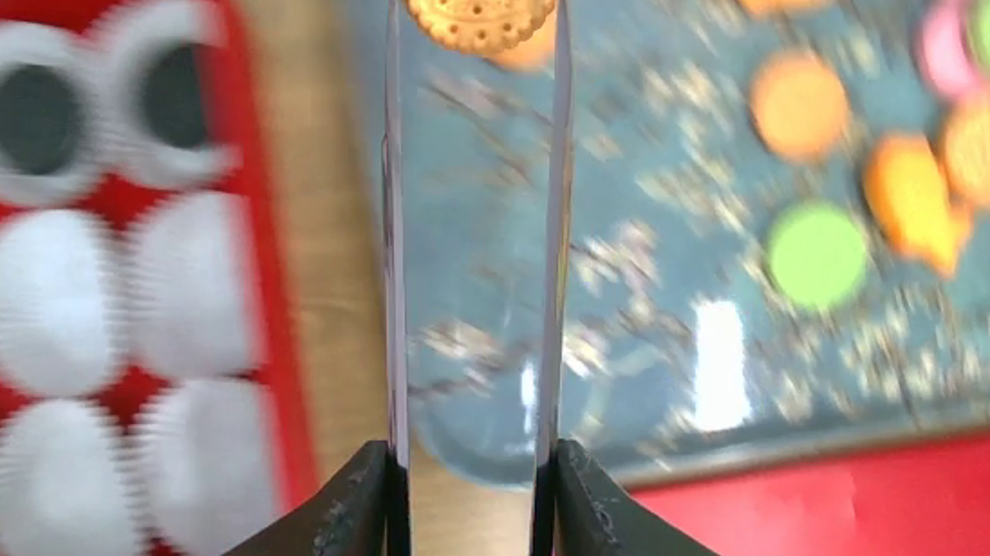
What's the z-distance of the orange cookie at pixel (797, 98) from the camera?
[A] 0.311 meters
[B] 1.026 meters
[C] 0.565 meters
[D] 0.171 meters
A
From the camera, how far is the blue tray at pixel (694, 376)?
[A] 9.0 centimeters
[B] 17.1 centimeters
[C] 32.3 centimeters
C
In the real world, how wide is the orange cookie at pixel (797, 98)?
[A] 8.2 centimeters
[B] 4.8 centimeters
B
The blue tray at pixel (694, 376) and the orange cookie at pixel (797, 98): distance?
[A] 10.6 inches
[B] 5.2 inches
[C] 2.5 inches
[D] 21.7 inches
B
